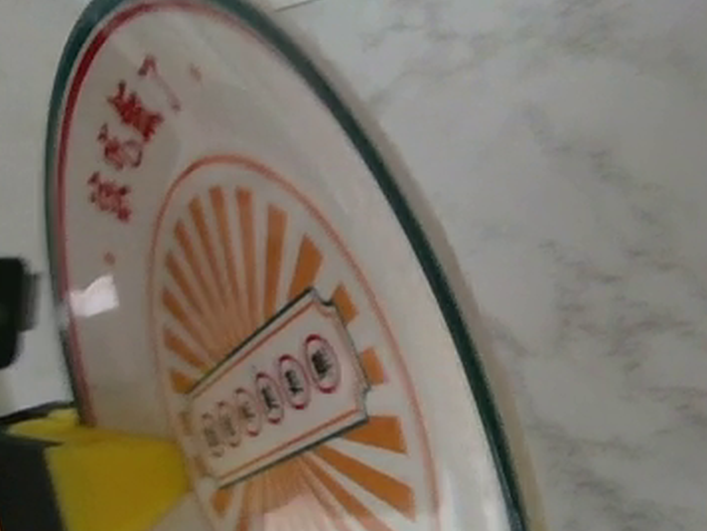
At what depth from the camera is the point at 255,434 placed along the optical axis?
0.19 meters

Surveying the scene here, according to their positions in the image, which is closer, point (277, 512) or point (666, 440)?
point (277, 512)

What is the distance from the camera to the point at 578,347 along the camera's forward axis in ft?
1.14

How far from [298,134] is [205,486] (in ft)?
0.43

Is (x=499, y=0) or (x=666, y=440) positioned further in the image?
(x=499, y=0)

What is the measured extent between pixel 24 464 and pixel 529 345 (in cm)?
22.8

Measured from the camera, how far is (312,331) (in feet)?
0.52

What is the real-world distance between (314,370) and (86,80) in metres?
0.09

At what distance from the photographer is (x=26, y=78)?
0.67 metres

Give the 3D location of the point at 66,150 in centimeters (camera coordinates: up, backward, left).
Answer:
(3.2, -21.5, 7.8)

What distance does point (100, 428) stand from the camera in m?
0.25

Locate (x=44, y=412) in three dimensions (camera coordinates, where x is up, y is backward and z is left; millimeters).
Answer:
(-50, -274, 106)

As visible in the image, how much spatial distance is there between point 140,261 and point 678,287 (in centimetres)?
21.3

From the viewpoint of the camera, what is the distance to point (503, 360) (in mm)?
382

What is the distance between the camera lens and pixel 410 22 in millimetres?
518

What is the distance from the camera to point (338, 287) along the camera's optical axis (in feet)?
0.48

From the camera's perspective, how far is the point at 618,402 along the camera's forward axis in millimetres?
324

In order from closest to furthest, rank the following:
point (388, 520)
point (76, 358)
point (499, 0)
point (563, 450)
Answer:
point (388, 520), point (76, 358), point (563, 450), point (499, 0)

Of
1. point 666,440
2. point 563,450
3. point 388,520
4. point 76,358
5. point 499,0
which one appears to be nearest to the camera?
point 388,520

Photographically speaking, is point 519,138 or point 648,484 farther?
point 519,138

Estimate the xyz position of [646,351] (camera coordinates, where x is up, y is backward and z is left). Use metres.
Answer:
(-0.035, -0.319, -0.121)

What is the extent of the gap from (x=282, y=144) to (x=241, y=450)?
0.09 meters

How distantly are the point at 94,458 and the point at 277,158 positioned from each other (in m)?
0.12
